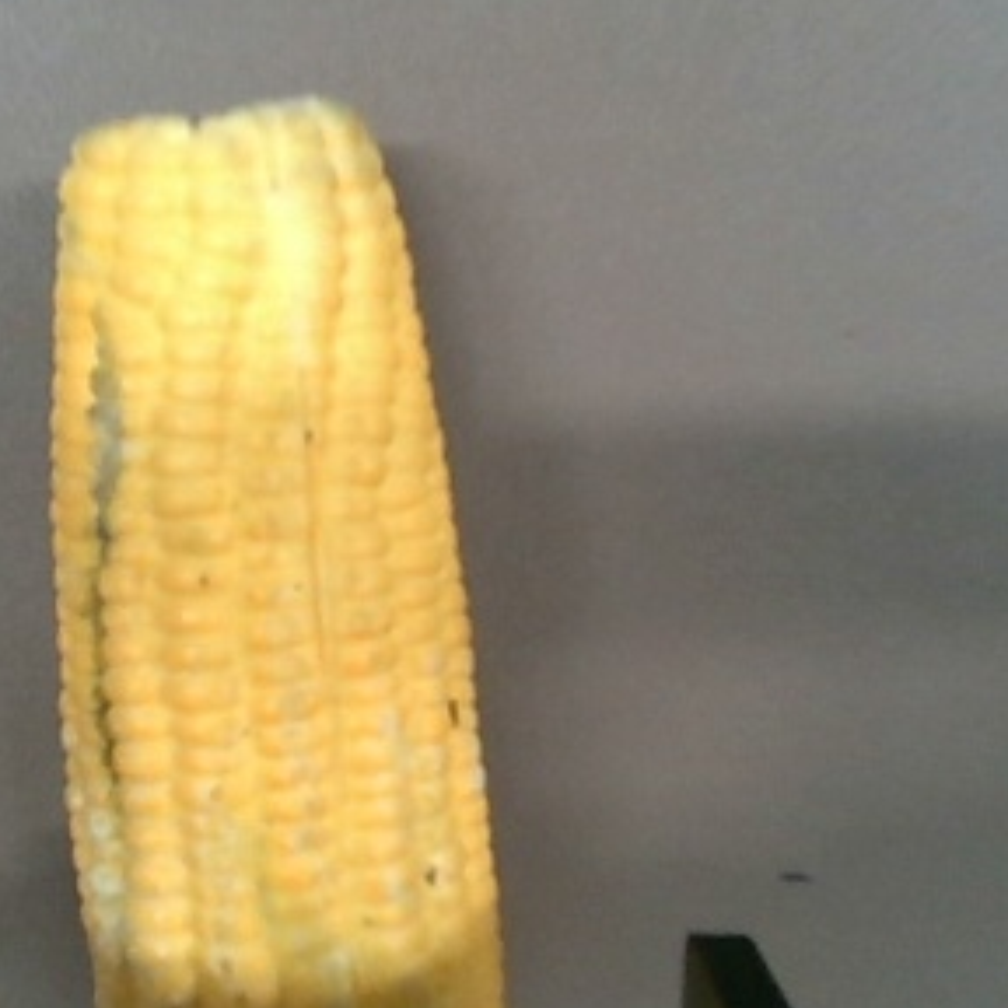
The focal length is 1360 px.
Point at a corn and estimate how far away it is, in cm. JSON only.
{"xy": [264, 621], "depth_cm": 14.5}
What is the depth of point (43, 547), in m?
0.186
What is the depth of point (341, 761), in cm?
14.7
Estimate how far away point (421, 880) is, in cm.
15.1
